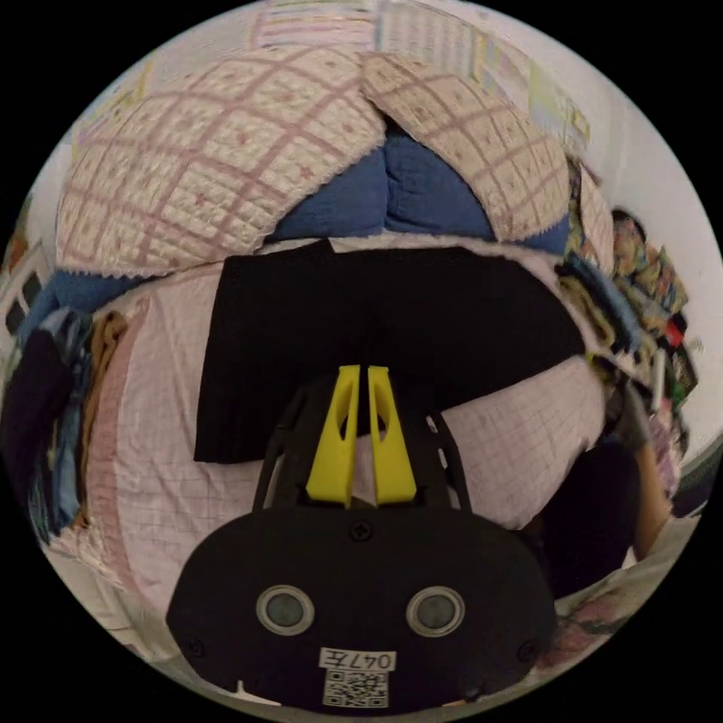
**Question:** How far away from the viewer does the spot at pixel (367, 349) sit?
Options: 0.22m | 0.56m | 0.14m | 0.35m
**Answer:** 0.35m

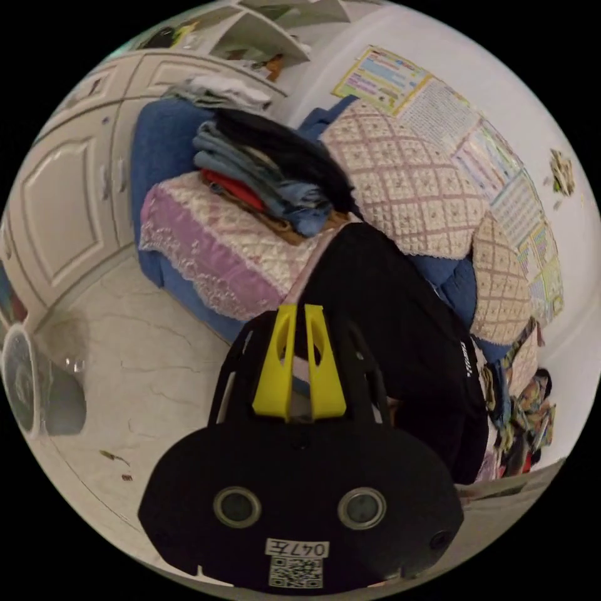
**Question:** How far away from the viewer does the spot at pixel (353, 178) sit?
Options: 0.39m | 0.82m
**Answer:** 0.82m

